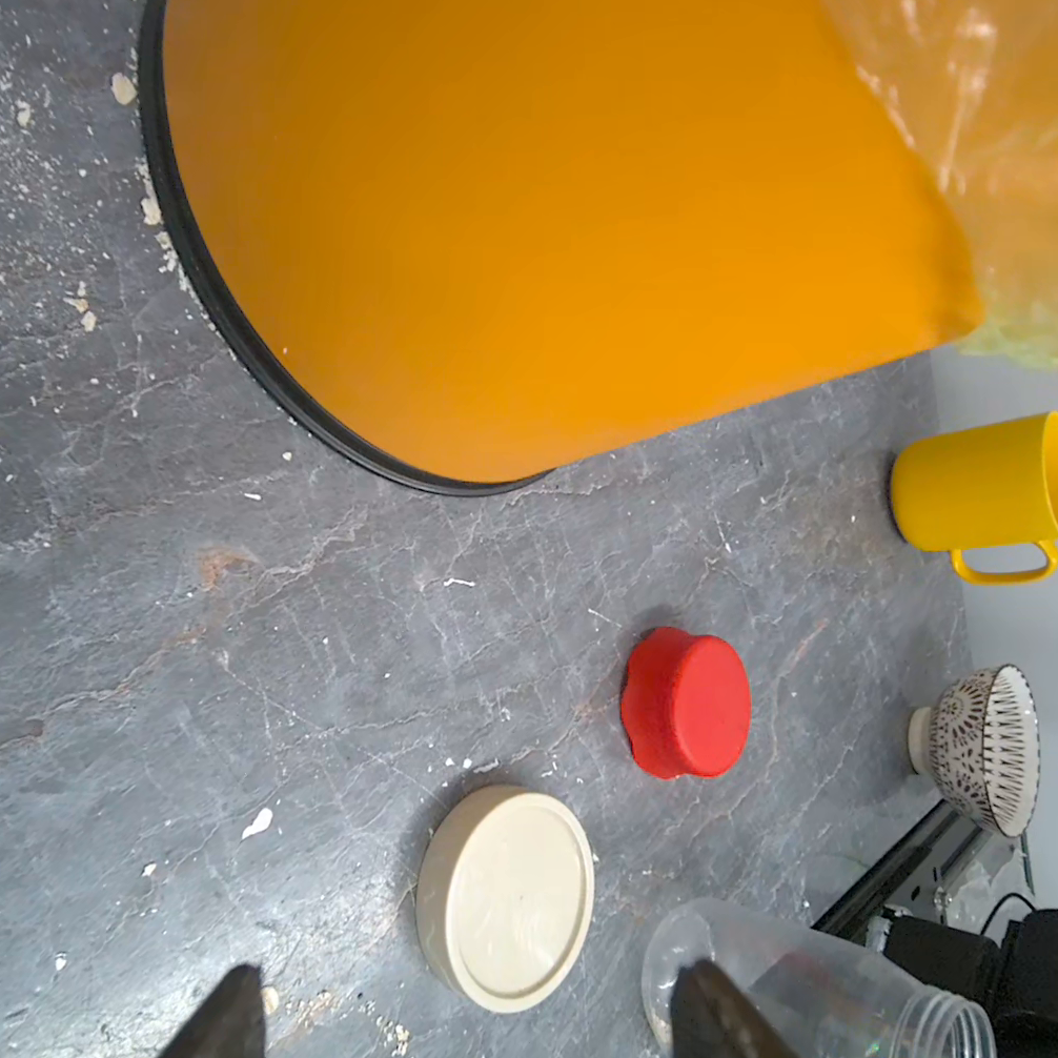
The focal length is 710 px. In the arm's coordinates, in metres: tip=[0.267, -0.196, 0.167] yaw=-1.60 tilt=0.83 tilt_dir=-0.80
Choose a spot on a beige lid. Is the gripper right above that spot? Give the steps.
Beige lid: pixel (506, 896)
Going straight down, the gripper lands at: (159, 795)
Offset right in the picture: about 0.126 m
Offset up in the picture: about -0.047 m
Picture right, in the arm's axes = (cos(yaw), sin(yaw)) = (cos(-1.60), sin(-1.60)) = (-0.029, -1.000)
Picture up, in the arm's axes = (-sin(yaw), cos(yaw)) = (1.000, -0.029)
Move = offset right * picture right + offset up * picture up = 0.126 * (-0.029, -1.000) + (-0.047) * (1.000, -0.029) = (-0.051, -0.125) m
Target = tip + move = (0.267, -0.196) + (-0.051, -0.125) = (0.216, -0.321) m
Distance to move = sqrt((-0.051)^2 + (-0.125)^2) = 0.135 m
Lined up (within 0.02 m)? 0.135 >= 0.02, so no
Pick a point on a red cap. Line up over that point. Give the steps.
Red cap: pixel (687, 704)
Going straight down, the gripper lands at: (159, 795)
Offset right in the picture: about 0.228 m
Offset up in the picture: about 0.019 m
Picture right, in the arm's axes = (cos(yaw), sin(yaw)) = (cos(-1.60), sin(-1.60)) = (-0.029, -1.000)
Picture up, in the arm's axes = (-sin(yaw), cos(yaw)) = (1.000, -0.029)
Move = offset right * picture right + offset up * picture up = 0.228 * (-0.029, -1.000) + 0.019 * (1.000, -0.029) = (0.012, -0.229) m
Target = tip + move = (0.267, -0.196) + (0.012, -0.229) = (0.279, -0.425) m
Distance to move = sqrt(0.012^2 + (-0.229)^2) = 0.229 m
Lined up to begin with (within 0.02 m)? 0.229 >= 0.02, so no
